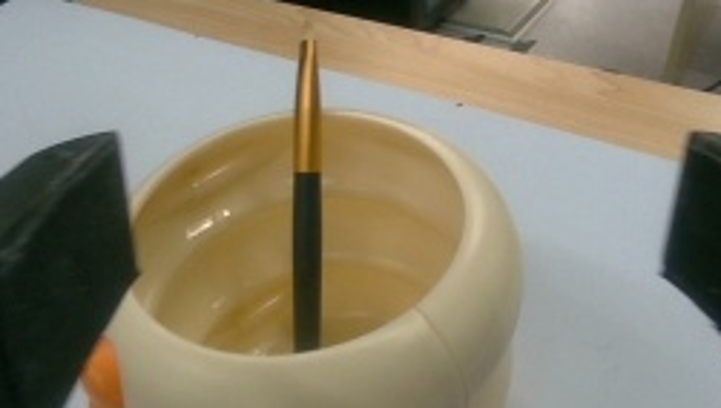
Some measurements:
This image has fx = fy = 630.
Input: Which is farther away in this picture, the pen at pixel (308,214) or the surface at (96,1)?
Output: The surface at (96,1)
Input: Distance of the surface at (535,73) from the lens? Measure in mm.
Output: Approx. 404 millimetres
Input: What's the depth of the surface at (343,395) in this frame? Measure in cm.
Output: Approx. 11.6 centimetres
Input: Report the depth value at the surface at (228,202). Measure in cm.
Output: Approx. 18.5 centimetres
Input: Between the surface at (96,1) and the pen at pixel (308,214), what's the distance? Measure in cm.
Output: Approx. 48.2 centimetres
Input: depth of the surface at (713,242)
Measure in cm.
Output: Approx. 8.6 centimetres
